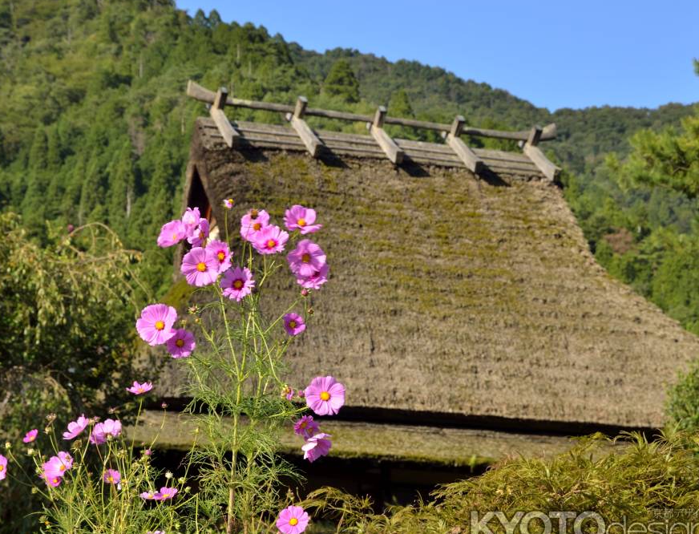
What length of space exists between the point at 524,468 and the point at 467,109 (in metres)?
72.4

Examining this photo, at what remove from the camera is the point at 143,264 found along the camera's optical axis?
7321 millimetres

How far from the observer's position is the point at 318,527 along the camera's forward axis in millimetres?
6968

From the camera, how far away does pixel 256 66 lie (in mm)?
51534

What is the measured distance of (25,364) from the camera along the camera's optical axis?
6.44 m

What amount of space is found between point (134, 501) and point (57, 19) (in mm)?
70396

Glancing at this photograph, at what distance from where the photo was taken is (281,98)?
47.1m

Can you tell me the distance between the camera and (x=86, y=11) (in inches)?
2673

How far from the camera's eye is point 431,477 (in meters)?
8.46

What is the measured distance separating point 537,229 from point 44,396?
245 inches

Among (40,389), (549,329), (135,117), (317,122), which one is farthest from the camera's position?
(135,117)

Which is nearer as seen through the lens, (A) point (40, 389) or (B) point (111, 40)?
(A) point (40, 389)

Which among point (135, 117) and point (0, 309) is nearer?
point (0, 309)

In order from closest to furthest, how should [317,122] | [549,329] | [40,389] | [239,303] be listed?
[239,303], [40,389], [549,329], [317,122]

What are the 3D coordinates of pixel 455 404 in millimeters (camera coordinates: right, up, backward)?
(933, -1209, -7925)

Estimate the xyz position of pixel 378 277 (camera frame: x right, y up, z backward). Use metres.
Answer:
(0.29, -0.11, -8.85)

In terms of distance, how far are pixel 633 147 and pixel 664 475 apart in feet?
25.8

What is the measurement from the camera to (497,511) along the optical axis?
3300 millimetres

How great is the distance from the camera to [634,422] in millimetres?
8421

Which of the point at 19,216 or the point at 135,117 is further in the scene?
the point at 135,117

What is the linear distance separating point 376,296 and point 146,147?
39.4 m

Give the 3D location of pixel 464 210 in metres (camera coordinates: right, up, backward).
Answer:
(1.32, 0.65, -10.32)

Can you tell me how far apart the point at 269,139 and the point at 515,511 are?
7250 millimetres
